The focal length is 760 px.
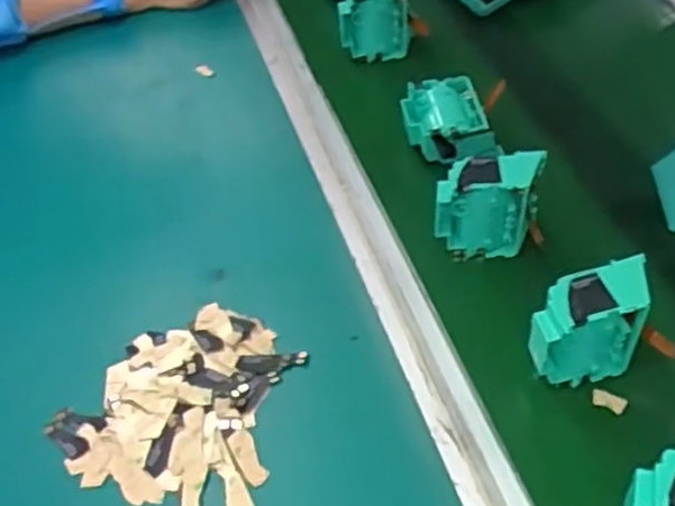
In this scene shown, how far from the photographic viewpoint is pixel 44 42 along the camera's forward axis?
0.793 metres

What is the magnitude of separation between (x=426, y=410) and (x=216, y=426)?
0.130 meters

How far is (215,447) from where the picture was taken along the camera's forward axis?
1.558 ft

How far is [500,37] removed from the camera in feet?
2.615

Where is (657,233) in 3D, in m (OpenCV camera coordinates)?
(0.255, -0.015, 0.586)

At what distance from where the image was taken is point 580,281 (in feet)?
1.500

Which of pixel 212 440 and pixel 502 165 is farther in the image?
pixel 502 165

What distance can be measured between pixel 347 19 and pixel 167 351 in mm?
370

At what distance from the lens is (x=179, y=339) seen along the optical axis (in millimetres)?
533

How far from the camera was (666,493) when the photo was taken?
14.37 inches

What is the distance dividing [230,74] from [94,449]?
0.392 metres

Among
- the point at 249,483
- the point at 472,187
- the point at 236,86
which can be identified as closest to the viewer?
the point at 249,483

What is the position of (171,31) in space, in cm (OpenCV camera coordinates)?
(-17.0, -22.8, 80.2)

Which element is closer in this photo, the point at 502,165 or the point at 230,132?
the point at 502,165

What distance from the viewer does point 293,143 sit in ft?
2.368

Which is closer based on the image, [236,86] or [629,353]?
[629,353]

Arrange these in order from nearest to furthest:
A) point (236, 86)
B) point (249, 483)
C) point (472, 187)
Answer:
1. point (249, 483)
2. point (472, 187)
3. point (236, 86)

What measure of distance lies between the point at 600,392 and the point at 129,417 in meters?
0.299

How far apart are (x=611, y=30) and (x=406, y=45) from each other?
0.731 feet

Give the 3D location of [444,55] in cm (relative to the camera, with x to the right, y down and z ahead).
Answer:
(11.1, -20.5, 78.0)

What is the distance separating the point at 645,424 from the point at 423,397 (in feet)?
0.464

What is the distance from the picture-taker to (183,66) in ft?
2.497

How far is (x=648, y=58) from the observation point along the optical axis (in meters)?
0.731
